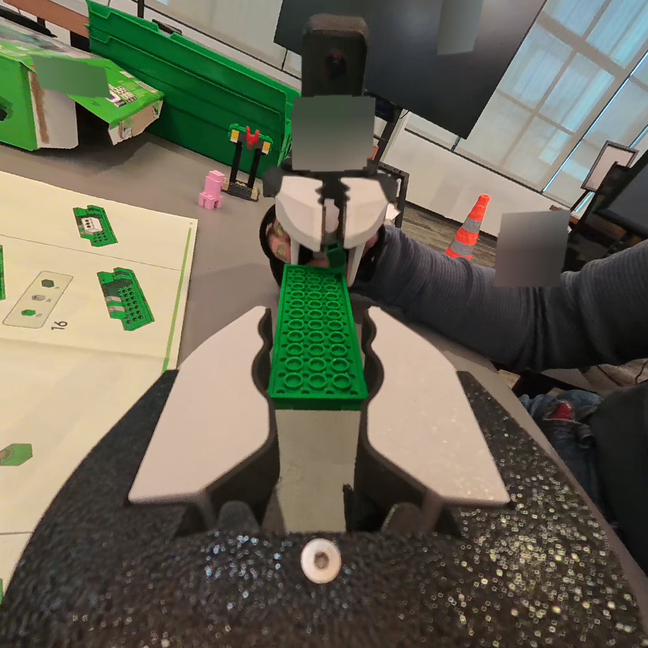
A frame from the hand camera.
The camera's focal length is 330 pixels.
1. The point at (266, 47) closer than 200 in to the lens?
yep
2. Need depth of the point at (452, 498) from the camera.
62 mm
